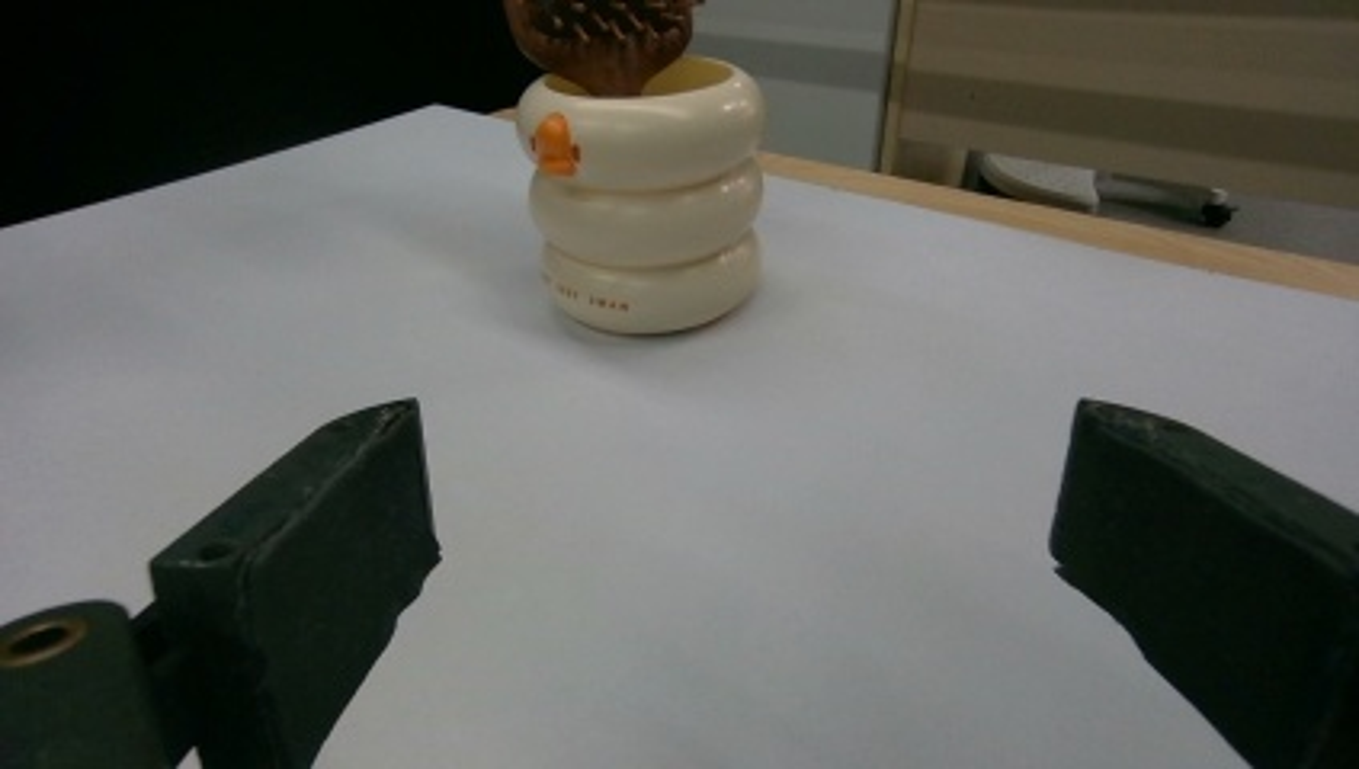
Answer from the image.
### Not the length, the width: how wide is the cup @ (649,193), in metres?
Looks like 0.096 m.

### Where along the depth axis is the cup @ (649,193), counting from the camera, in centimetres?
26.8 cm.

